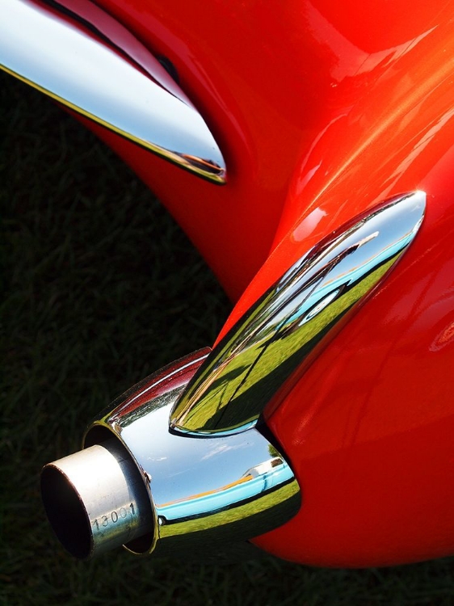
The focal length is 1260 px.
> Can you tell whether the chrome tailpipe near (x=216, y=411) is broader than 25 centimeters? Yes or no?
no
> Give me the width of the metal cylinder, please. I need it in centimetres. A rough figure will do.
6
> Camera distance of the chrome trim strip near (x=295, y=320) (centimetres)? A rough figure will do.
67
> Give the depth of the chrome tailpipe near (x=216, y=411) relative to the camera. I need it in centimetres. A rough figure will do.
69
